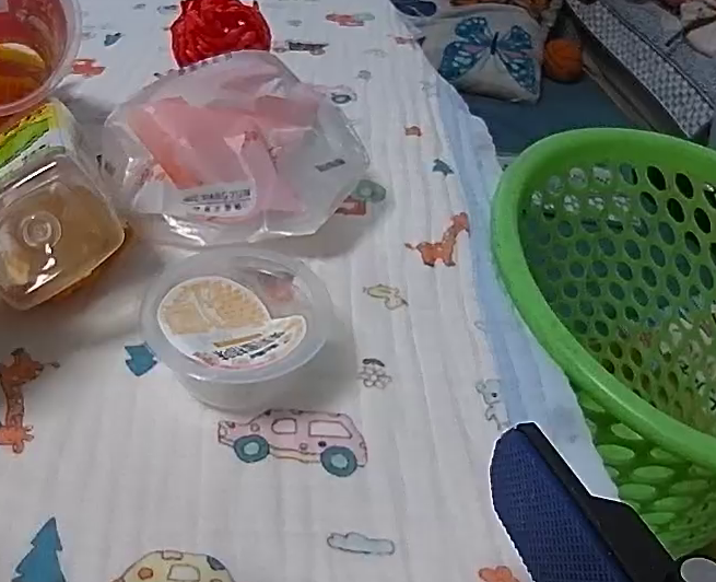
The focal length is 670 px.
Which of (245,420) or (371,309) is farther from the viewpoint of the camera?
(371,309)

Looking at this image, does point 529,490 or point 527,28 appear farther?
point 527,28

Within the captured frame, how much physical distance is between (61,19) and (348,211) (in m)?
0.183

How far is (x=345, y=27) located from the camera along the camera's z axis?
0.557 meters

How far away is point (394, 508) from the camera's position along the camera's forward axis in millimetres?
225

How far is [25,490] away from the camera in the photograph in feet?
0.680

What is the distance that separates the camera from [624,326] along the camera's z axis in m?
0.520

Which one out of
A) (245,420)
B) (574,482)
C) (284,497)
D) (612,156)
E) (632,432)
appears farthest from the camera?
(612,156)

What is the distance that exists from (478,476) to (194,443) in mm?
104

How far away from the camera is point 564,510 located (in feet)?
0.305

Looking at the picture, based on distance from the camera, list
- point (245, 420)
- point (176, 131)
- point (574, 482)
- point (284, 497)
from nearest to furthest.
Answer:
point (574, 482), point (284, 497), point (245, 420), point (176, 131)

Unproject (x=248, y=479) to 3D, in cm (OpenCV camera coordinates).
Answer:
(-3.6, 6.6, 22.7)

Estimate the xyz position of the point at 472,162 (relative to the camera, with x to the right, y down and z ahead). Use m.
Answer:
(0.071, -0.076, 0.400)

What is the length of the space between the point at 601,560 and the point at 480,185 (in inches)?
12.49

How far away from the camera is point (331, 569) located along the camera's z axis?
0.205 m

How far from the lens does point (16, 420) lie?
0.227 meters

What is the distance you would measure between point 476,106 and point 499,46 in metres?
0.146

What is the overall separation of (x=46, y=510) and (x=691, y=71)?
1.116m

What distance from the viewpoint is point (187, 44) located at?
1.159 ft

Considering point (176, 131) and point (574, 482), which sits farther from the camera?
point (176, 131)

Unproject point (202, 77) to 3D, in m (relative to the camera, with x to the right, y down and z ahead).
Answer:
(-0.078, -0.110, 0.329)

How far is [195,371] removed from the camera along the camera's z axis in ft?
0.725

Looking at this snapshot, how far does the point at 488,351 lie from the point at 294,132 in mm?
140
